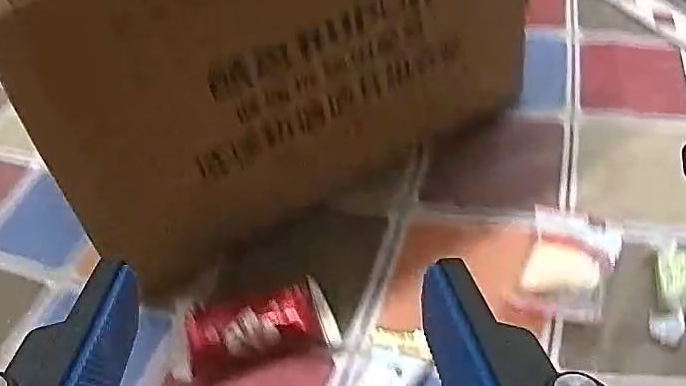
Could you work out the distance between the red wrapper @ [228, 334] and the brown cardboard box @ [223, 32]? Around 114 millimeters.
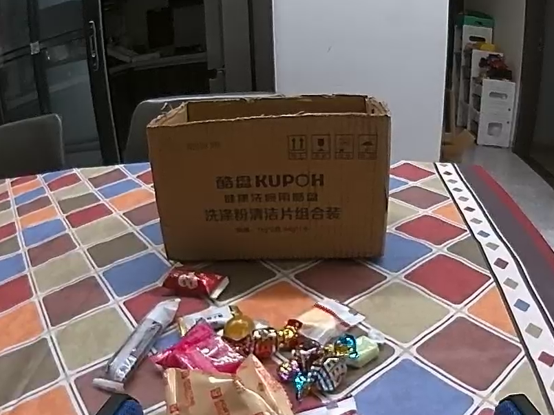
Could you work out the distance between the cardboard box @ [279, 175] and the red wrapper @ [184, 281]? Around 135 millimeters.
